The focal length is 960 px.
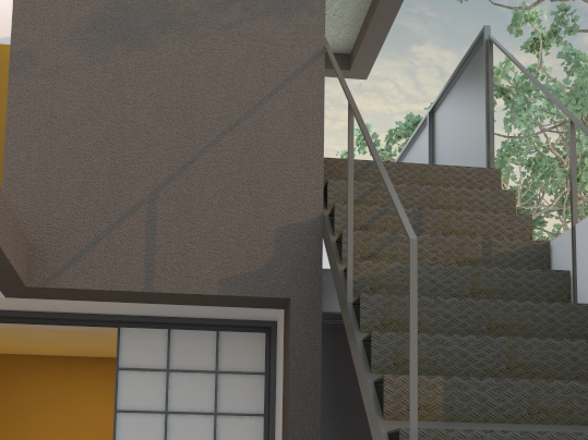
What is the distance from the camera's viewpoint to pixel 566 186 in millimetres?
11582

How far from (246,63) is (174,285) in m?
1.36

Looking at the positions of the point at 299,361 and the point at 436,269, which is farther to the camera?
the point at 299,361

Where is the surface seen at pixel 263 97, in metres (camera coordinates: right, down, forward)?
(-0.17, -0.68, 5.62)

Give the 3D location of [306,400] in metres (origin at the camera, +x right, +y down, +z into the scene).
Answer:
(0.06, 0.97, 5.15)

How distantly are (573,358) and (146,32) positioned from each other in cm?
302

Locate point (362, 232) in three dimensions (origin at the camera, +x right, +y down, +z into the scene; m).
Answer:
(0.35, 0.07, 4.96)

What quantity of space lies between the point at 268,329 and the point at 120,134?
1.50 m

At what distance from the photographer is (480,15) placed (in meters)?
19.2

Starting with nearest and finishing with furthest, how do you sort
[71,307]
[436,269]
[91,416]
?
[436,269], [71,307], [91,416]

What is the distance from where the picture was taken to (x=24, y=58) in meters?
5.50

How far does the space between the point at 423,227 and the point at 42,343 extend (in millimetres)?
3898

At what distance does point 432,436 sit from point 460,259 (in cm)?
167

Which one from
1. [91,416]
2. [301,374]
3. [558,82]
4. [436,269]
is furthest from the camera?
[558,82]

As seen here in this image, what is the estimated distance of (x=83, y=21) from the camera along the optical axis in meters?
5.61

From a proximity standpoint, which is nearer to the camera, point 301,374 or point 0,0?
point 301,374

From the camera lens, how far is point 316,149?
557cm

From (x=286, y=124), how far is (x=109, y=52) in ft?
3.46

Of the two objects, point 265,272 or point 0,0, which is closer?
point 265,272

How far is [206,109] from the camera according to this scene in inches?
219

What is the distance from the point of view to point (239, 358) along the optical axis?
5.95 meters

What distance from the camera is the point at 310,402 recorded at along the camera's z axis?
5148mm

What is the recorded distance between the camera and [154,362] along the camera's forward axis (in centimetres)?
588
